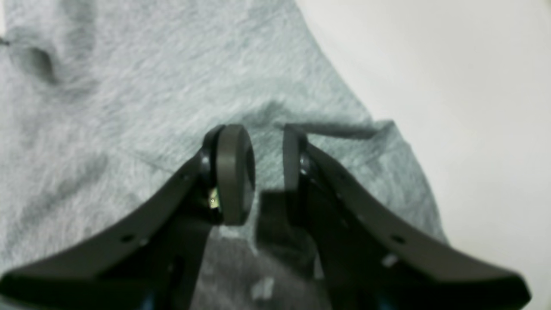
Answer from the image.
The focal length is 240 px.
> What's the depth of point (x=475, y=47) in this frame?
It's 10.5 cm away.
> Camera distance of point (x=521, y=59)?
The depth is 10.4 cm.
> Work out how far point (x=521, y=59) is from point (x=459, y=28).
approx 3.1 cm
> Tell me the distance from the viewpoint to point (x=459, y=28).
Somewhere near 10.6 cm.
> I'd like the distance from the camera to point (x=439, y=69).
Approximately 10.6 cm.
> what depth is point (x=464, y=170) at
Depth: 10.2 cm.
